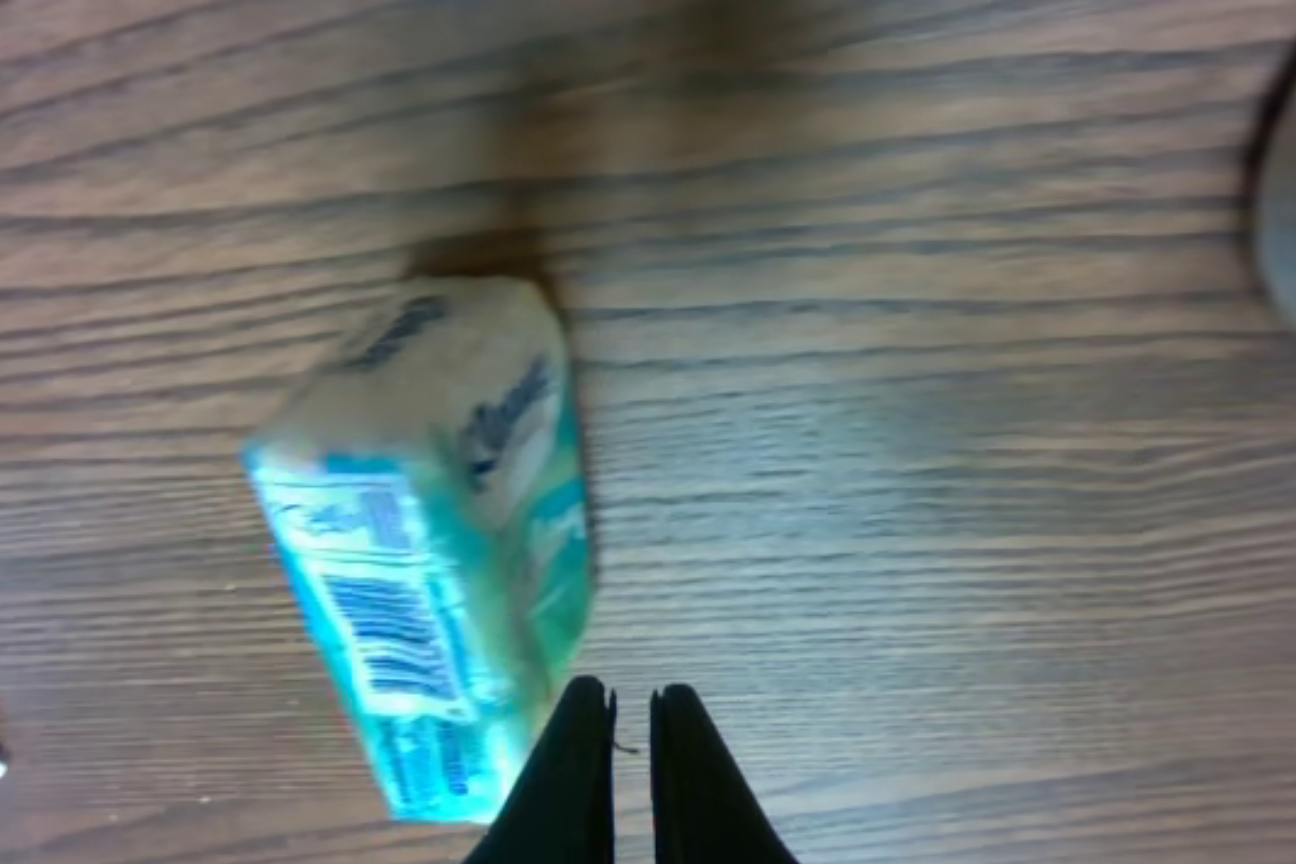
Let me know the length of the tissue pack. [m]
0.082
